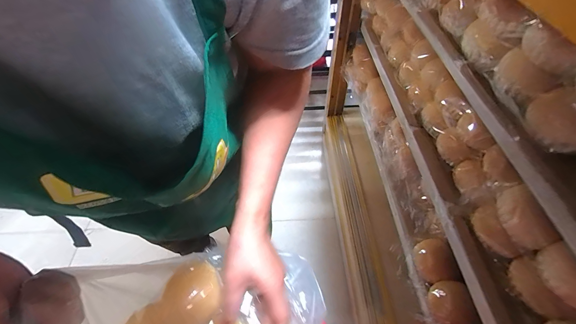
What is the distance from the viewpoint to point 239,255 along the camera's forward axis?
29.7 cm

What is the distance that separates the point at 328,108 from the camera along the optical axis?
1152 millimetres

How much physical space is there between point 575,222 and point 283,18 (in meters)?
0.31

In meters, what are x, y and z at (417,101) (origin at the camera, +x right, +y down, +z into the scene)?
(0.281, -0.132, 0.575)

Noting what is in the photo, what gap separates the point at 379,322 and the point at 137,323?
0.61 meters

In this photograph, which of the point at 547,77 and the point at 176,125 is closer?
the point at 176,125

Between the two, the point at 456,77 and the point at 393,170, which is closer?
the point at 456,77

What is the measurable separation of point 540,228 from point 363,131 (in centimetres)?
80.7

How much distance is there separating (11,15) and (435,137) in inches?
22.62

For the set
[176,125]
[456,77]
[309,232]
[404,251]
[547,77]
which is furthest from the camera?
[309,232]

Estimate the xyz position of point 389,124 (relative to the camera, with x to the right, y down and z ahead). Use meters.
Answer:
(0.273, -0.101, 0.712)

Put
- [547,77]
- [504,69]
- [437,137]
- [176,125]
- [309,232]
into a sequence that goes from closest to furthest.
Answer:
[176,125] < [547,77] < [504,69] < [437,137] < [309,232]

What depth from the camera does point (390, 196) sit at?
68.2 centimetres

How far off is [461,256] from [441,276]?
5.29 inches

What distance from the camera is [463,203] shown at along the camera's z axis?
17.24 inches

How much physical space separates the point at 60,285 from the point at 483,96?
1.581ft

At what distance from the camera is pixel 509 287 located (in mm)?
360

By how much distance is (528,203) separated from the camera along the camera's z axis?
0.34 meters

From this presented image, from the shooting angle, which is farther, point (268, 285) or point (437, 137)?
point (437, 137)

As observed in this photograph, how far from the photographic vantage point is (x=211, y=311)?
0.34 metres

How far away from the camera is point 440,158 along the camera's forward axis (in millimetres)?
507

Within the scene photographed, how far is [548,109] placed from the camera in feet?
0.91

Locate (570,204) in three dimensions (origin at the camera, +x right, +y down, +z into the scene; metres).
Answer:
(0.262, 0.039, 0.245)
